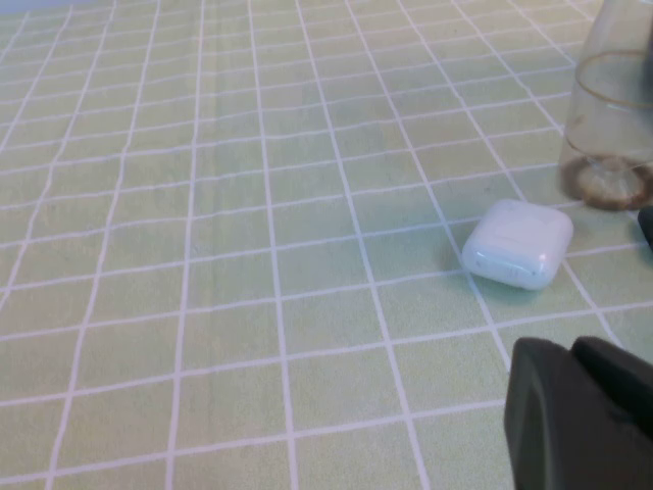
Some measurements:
**The white case at (517, 244) width? In inches, please.**
1.7

**What's the camera depth reading for the white case at (517, 244)? In inches, please.**
11.5

